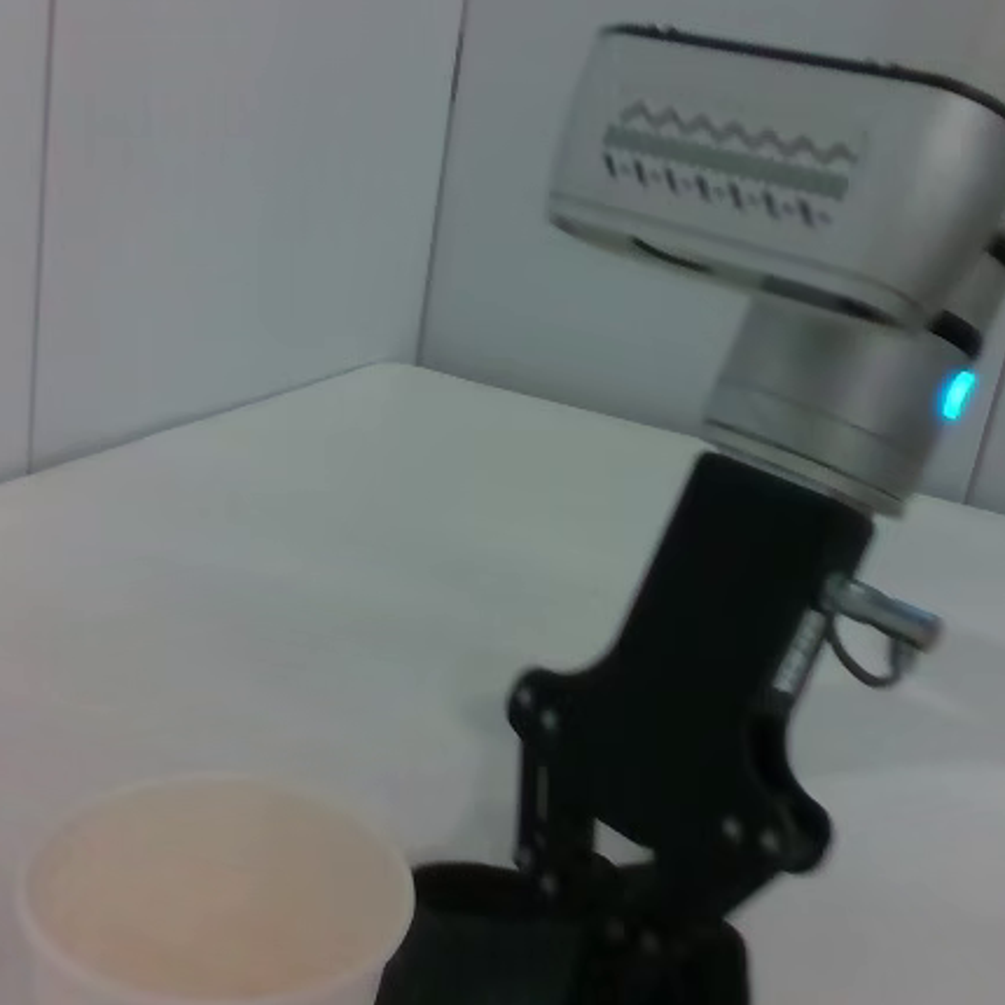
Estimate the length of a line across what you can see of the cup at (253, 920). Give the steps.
True span ≈ 6.7 cm
Endpoints: (22, 920), (407, 920)
Span in pixels = 407 - 22 = 385 px
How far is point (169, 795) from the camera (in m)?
0.290
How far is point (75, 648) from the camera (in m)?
0.516
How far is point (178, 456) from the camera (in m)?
0.731
